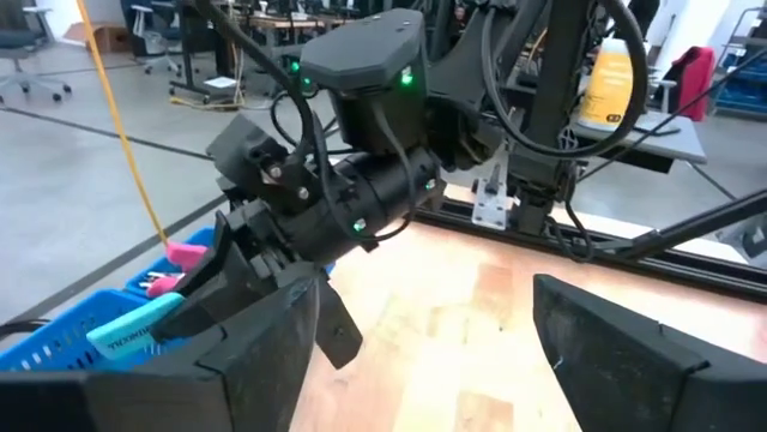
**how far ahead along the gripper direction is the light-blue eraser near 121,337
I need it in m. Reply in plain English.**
The axial distance from the jaws to the light-blue eraser near 121,337 is 0.10 m.

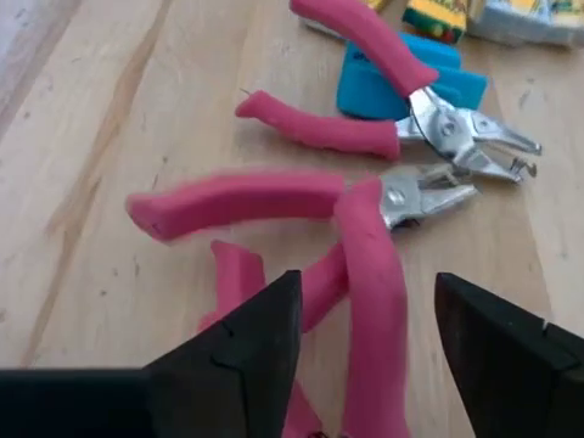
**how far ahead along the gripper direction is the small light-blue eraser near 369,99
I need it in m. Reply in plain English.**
The axial distance from the jaws to the small light-blue eraser near 369,99 is 0.07 m.

